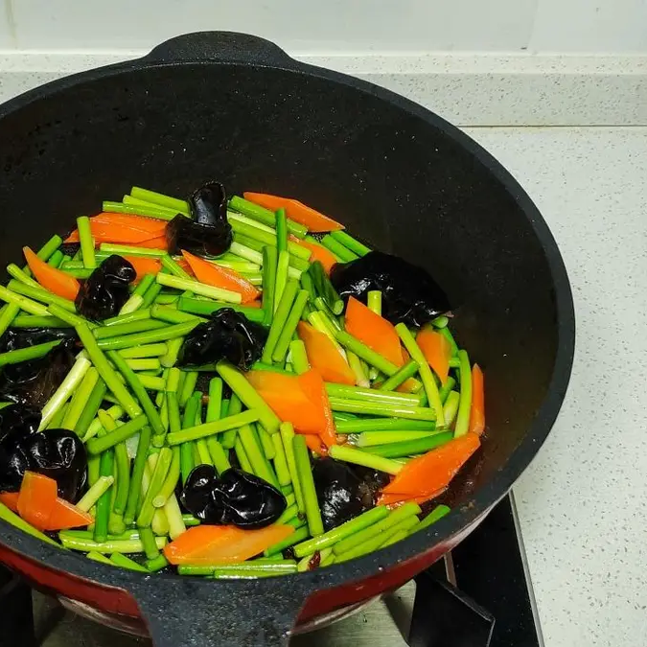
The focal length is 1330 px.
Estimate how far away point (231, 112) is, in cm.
68.0
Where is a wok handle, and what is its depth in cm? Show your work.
Pixel: (221, 49)
Edge pixels: (147, 55), (296, 62)
Apparent size = √((296 - 147)² + (62 - 55)²) = 149 px
True size ≈ 7.4 cm
Distance = focal length · true size / apparent size = 1330 · 7.4 / 149 = 66.1 cm
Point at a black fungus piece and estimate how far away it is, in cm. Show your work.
Pixel: (393, 287)
Edge pixels: (334, 265), (449, 308)
Apparent size = √((449 - 334)² + (308 - 265)²) = 123 px
True size ≈ 6.1 cm
Distance = focal length · true size / apparent size = 1330 · 6.1 / 123 = 66.0 cm
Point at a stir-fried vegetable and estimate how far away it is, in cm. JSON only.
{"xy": [216, 389], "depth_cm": 63.7}
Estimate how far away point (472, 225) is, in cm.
64.6
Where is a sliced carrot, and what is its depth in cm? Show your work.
Pixel: (223, 543)
Edge pixels: (164, 551), (292, 533)
Apparent size = √((292 - 164)² + (551 - 533)²) = 129 px
True size ≈ 5.7 cm
Distance = focal length · true size / apparent size = 1330 · 5.7 / 129 = 58.8 cm
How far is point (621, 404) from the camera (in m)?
0.700
